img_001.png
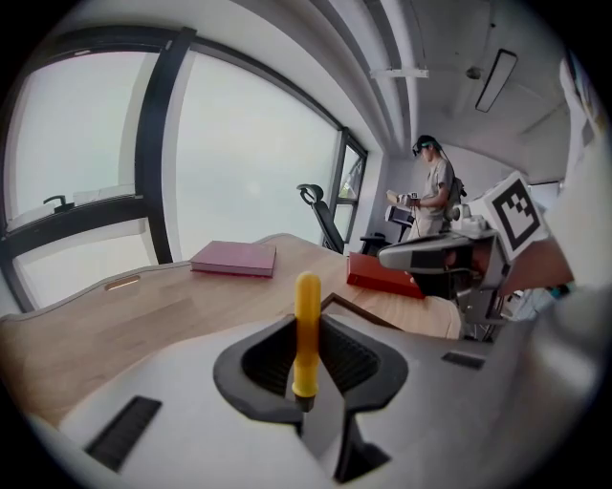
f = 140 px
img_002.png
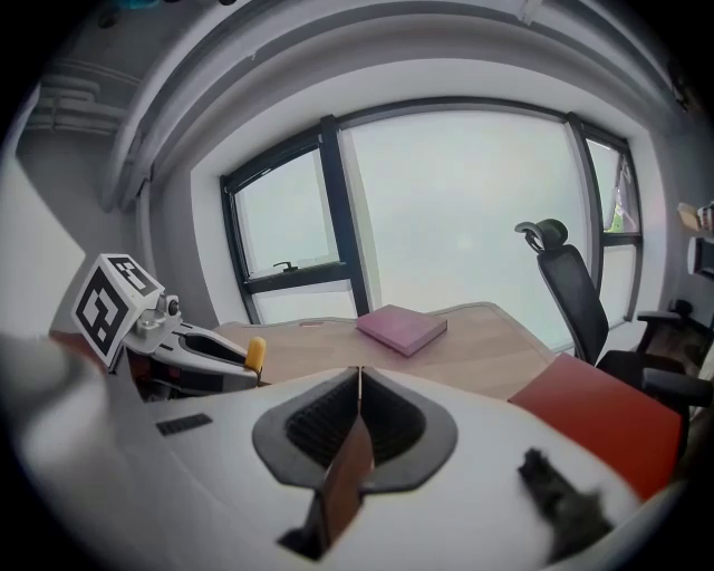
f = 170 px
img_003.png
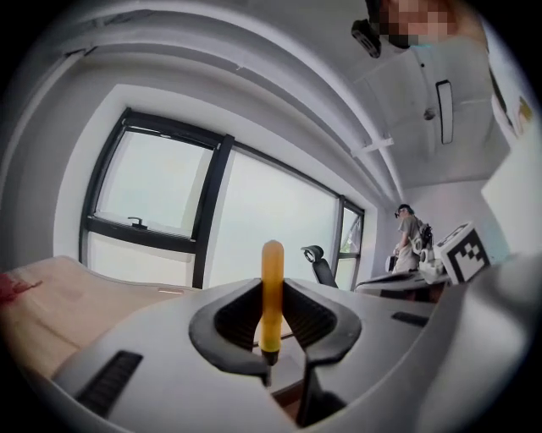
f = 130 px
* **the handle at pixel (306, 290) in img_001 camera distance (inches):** 3.9
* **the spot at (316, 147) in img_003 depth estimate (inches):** 42.4
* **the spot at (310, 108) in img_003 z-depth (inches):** 29.8
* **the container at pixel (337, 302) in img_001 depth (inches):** 8.0
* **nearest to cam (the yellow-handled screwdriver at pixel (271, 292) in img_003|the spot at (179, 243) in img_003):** yellow-handled screwdriver at pixel (271, 292) in img_003
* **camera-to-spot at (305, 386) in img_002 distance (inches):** 3.0
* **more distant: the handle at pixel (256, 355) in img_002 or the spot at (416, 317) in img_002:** spot at (416, 317) in img_002
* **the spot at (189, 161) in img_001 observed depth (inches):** 22.1
